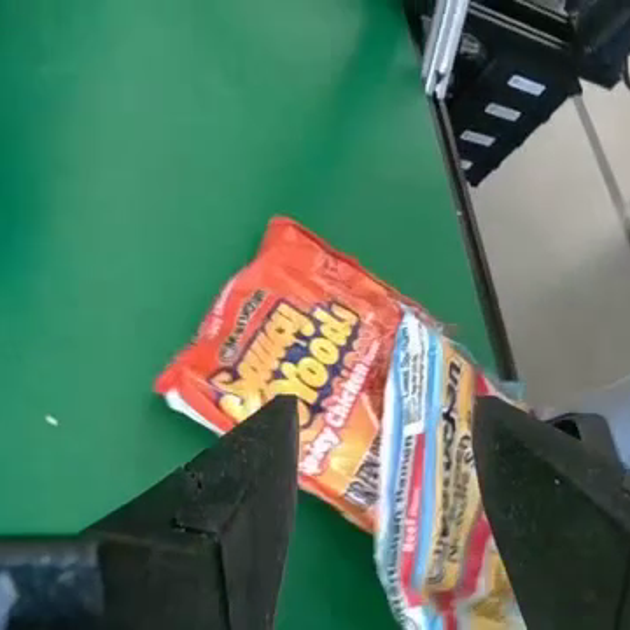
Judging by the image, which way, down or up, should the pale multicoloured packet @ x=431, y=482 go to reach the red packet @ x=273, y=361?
up
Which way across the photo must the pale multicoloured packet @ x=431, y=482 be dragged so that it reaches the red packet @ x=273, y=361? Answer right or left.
left
